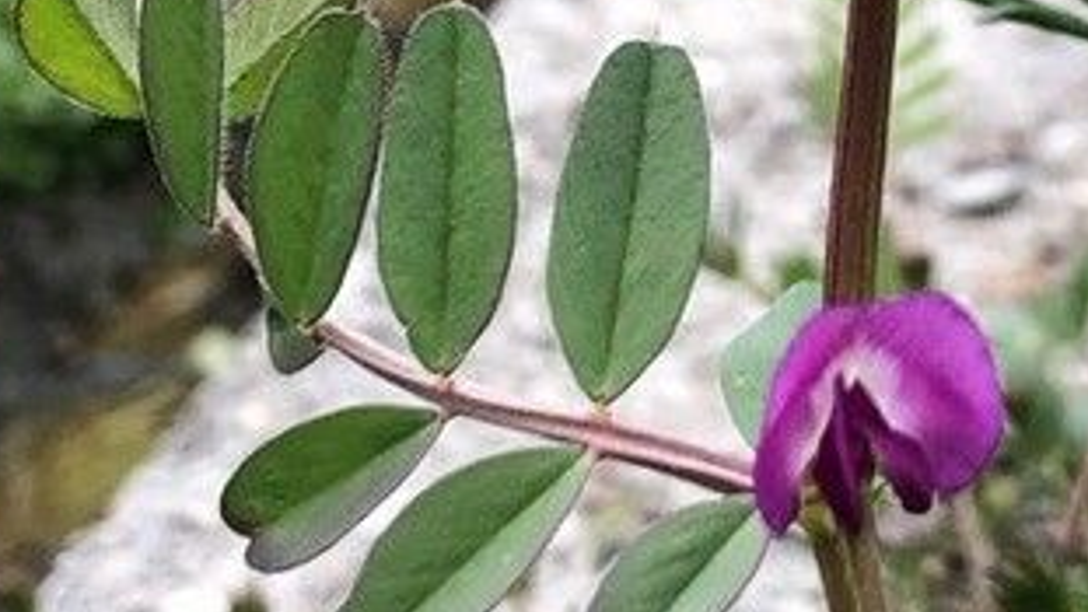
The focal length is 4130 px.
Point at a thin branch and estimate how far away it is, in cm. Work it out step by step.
Location: (502, 407)
Endpoints: (222, 225), (746, 491)
Apparent size = √((746 - 222)² + (491 - 225)²) = 588 px
Real size ≈ 3.0 cm
Depth = focal length · real size / apparent size = 4130 · 3.0 / 588 = 21.1 cm
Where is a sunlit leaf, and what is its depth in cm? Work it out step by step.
Location: (627, 215)
Endpoints: (599, 400), (655, 43)
Apparent size = √((655 - 599)² + (400 - 43)²) = 361 px
Real size ≈ 1.9 cm
Depth = focal length · real size / apparent size = 4130 · 1.9 / 361 = 21.7 cm
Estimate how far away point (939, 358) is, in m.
0.205
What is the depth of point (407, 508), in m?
0.217
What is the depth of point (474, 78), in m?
0.222
